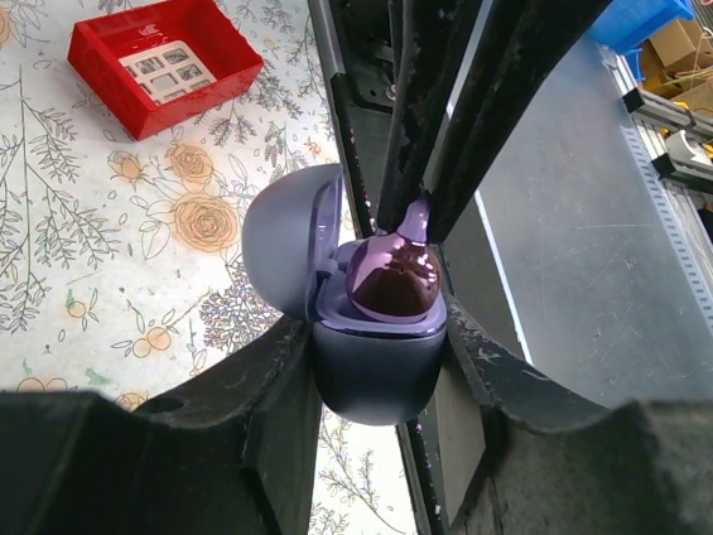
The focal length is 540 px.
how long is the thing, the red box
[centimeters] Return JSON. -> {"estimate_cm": 10.3}
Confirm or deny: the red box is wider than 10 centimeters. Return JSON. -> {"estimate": false}
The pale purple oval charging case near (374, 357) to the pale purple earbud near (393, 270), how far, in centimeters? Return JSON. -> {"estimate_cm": 1.7}
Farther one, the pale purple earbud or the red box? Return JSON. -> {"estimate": "red box"}
